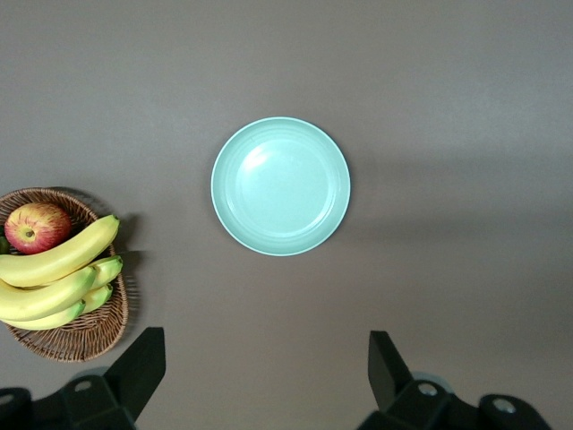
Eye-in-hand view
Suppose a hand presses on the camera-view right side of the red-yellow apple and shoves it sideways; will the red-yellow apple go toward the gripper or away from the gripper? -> away from the gripper
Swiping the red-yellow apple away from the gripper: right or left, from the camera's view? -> left
